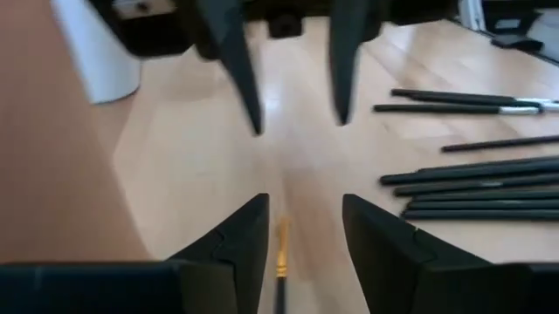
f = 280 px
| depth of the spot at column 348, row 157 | 189 mm. |
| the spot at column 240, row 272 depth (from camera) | 64 mm. |
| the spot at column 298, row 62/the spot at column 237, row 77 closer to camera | The spot at column 237, row 77. |
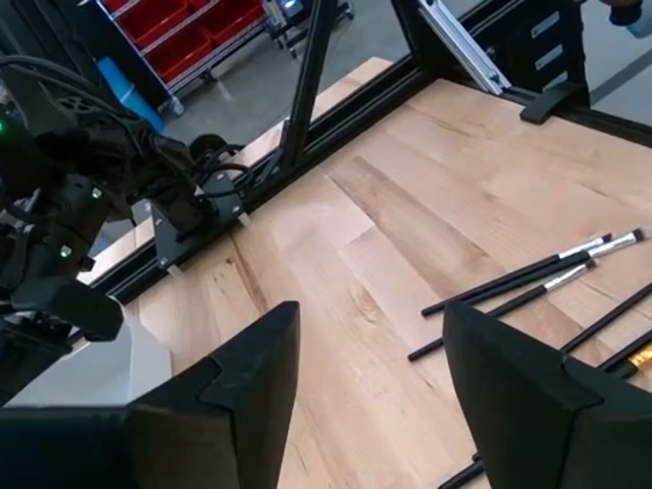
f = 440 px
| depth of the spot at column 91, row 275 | 640 mm. |
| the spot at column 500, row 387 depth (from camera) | 77 mm. |
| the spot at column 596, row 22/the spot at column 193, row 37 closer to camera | The spot at column 596, row 22. |
